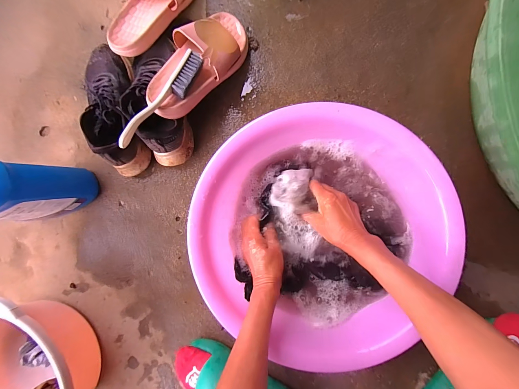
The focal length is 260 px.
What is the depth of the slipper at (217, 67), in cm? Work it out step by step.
Opposite edges: (146, 101), (239, 20)
True size across the view ~ 22.1 cm
Size in the image = sqrt((239 - 146)**2 + (101 - 20)**2) = 123 px
Distance from the camera = focal length * true size / size in the image = 260 * 22.1 / 123 = 46.7 cm
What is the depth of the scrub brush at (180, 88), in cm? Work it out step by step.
Opposite edges: (200, 54), (124, 148)
True size across the view ~ 19.5 cm
Size in the image = sqrt((200 - 124)**2 + (148 - 54)**2) = 121 px
Distance from the camera = focal length * true size / size in the image = 260 * 19.5 / 121 = 41.9 cm
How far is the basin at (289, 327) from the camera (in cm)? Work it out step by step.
Opposite edges: (186, 237), (465, 237)
True size across the view ~ 46.5 cm
Size in the image = 465 - 186 = 279 px
Distance from the camera = focal length * true size / size in the image = 260 * 46.5 / 279 = 43.3 cm
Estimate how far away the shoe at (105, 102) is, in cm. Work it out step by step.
Opposite edges: (94, 49), (132, 177)
True size across the view ~ 26.0 cm
Size in the image = sqrt((132 - 94)**2 + (177 - 49)**2) = 134 px
Distance from the camera = focal length * true size / size in the image = 260 * 26.0 / 134 = 50.4 cm
